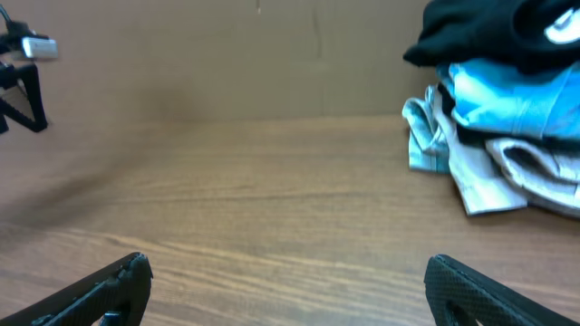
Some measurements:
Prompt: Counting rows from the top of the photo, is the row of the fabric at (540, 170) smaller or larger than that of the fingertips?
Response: Smaller

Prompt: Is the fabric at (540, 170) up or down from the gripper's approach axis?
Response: Down

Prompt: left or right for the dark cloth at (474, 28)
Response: Right

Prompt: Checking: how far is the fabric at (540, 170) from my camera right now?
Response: Roughly 27.5 cm

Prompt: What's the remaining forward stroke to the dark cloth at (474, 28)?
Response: Roughly 25.0 cm

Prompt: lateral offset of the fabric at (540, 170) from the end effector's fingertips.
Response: Right 23.8 cm

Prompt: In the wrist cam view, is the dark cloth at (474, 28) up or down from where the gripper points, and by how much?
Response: Up 7.2 cm

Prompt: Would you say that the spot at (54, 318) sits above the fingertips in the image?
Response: No

